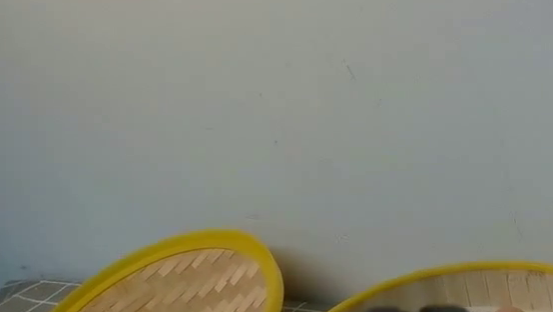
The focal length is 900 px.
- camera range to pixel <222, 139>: 85.9cm
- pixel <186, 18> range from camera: 81.7cm
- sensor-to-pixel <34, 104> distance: 99.0cm
